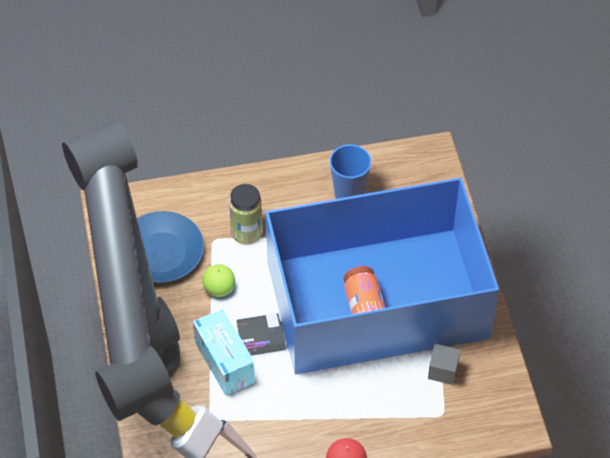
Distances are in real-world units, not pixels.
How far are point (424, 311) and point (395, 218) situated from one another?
26.3 cm

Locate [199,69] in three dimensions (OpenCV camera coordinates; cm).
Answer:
(-27.2, -41.2, 442.3)

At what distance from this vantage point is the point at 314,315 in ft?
10.737

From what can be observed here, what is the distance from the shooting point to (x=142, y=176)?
4.224m

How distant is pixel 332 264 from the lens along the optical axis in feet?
10.957

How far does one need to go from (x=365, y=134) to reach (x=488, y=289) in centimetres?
125.6

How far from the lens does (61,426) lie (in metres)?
3.815

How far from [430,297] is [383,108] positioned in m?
1.141

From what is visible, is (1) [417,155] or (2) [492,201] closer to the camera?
(1) [417,155]

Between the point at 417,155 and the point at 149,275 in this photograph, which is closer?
the point at 149,275

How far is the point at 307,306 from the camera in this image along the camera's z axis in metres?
3.284

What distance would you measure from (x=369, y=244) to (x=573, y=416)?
30.58 inches

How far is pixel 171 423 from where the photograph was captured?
2779mm

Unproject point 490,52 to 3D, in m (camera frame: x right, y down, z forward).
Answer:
(0.483, -0.460, 4.460)

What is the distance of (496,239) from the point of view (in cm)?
411.9

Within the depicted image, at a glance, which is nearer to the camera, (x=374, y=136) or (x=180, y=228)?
(x=180, y=228)

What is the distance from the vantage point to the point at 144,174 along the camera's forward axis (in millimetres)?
4227
